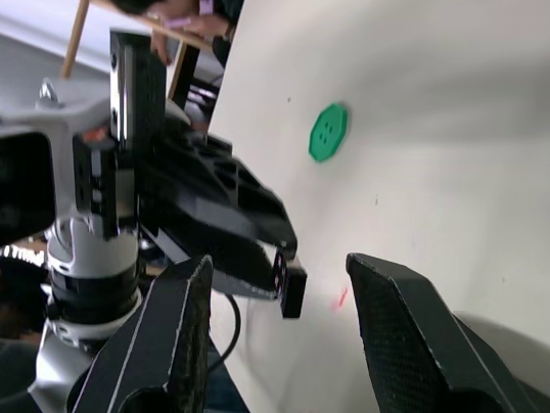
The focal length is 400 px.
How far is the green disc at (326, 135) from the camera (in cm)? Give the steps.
Real span ~ 4.9 cm
Edge pixels: (315, 159), (343, 104)
Span in pixels = sqrt((343 - 315)**2 + (159 - 104)**2) = 62 px
Distance = focal length * real span / span in pixels = 400 * 4.9 / 62 = 31.6 cm
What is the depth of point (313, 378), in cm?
28.1
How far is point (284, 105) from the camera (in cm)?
43.4
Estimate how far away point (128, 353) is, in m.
0.063
